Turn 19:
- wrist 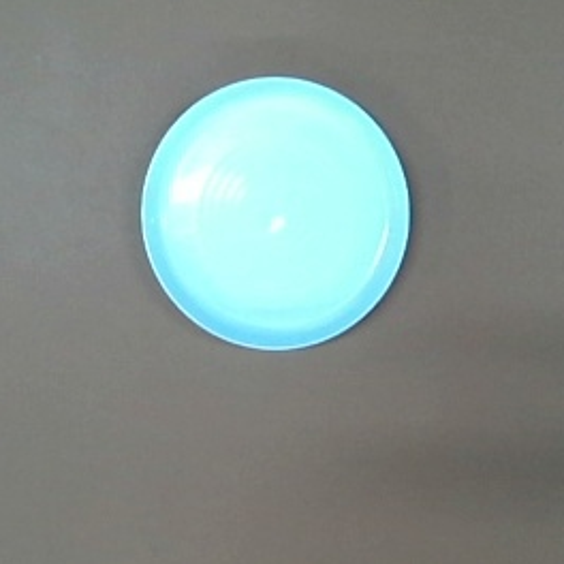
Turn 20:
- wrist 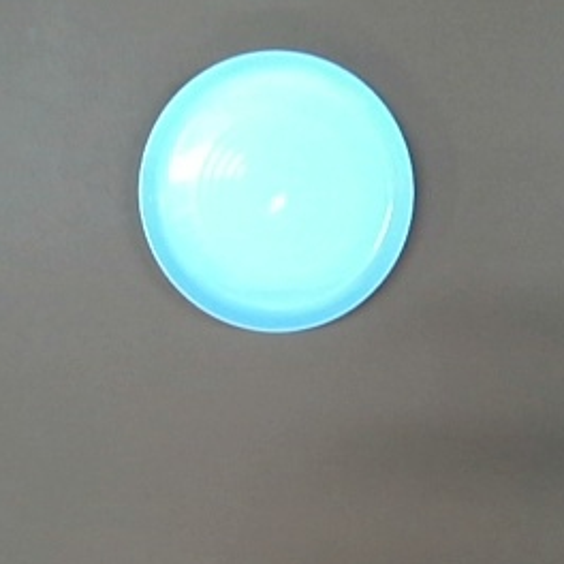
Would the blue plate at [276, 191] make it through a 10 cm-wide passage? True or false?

false

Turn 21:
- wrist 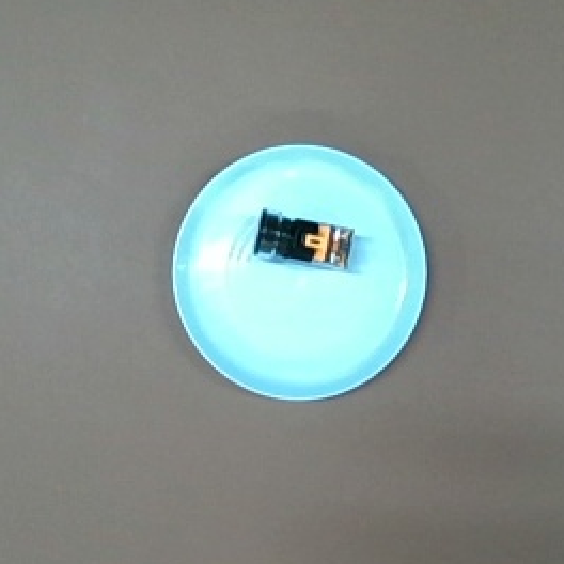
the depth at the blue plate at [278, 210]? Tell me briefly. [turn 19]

Maybe 58 cm.

